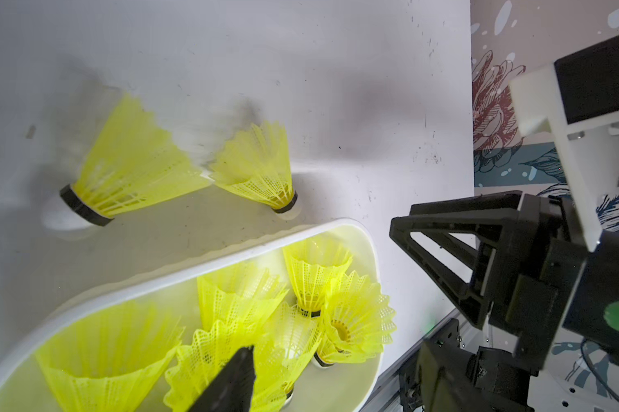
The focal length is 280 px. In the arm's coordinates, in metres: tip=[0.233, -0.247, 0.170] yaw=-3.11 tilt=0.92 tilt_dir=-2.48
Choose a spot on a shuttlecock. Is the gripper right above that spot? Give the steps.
Shuttlecock: pixel (91, 386)
Spot straight below the gripper: (211, 291)
Error right in the picture ~ -0.056 m
Error up in the picture ~ -0.027 m
Picture right, in the arm's axes = (cos(yaw), sin(yaw)) = (cos(-3.11), sin(-3.11)) = (-1.000, -0.032)
Picture up, in the arm's axes = (-sin(yaw), cos(yaw)) = (0.032, -1.000)
Move = error right * picture right + error up * picture up = -0.056 * (-1.000, -0.032) + (-0.027) * (0.032, -1.000) = (0.055, 0.029) m
Goal = tip + move = (0.233, -0.247) + (0.055, 0.029) = (0.288, -0.218) m
Length of the move = sqrt(0.055**2 + 0.029**2) = 0.062 m
Lined up (within 0.02 m)? 0.062 >= 0.02, so no
